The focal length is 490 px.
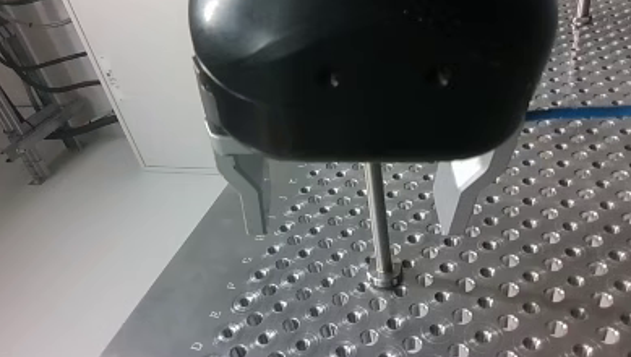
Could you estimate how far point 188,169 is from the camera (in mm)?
1748

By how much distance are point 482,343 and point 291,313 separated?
0.093 meters

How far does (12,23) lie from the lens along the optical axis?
1.762 m

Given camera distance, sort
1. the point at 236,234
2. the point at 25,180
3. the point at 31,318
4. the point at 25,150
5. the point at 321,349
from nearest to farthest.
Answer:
the point at 321,349 → the point at 236,234 → the point at 31,318 → the point at 25,150 → the point at 25,180

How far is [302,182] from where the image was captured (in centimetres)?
34.7

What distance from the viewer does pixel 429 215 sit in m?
0.295

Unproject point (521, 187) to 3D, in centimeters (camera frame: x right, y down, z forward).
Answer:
(12.6, 0.6, 30.2)

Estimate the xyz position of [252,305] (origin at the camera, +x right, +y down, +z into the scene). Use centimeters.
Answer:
(-3.4, 6.8, 26.0)

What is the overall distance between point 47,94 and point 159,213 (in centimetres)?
77.7

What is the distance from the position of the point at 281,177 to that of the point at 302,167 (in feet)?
0.057

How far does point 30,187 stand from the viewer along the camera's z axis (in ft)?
6.146

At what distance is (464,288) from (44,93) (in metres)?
2.062

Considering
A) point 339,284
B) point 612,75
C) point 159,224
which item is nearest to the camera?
point 339,284

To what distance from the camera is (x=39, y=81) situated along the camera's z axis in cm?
190.1

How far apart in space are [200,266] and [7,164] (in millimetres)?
2148

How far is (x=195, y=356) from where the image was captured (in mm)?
240

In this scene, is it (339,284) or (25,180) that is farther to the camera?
(25,180)

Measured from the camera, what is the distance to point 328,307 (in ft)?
0.822

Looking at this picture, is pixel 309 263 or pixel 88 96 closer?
pixel 309 263

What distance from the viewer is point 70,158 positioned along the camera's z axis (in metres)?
2.005

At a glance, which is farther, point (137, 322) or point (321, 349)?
point (137, 322)

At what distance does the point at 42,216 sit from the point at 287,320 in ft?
5.619

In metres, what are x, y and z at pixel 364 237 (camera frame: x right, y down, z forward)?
(0.029, 0.035, 0.289)
